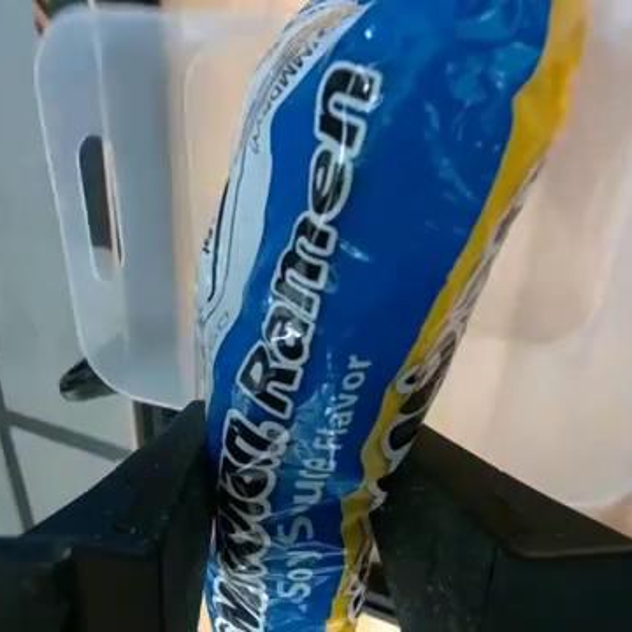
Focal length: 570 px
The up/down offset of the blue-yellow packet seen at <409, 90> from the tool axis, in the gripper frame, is 0.058 m up.
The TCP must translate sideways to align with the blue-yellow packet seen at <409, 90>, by 0.007 m right.
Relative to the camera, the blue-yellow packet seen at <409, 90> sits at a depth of 0.055 m.
